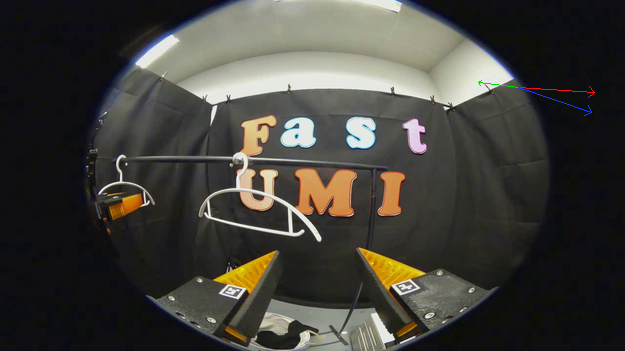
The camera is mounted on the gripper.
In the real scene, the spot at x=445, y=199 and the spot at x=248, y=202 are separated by 147.4 cm, point to point.
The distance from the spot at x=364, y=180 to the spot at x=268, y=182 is 62.9 cm.
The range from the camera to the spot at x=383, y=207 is 92.8 cm.
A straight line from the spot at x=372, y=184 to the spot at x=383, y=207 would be 52.3 cm long.
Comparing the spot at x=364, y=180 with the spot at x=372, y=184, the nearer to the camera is the spot at x=372, y=184.
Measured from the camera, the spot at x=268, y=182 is 101.1 cm away.
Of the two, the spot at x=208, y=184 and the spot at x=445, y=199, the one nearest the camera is the spot at x=445, y=199.
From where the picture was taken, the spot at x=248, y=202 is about 103.4 cm away.
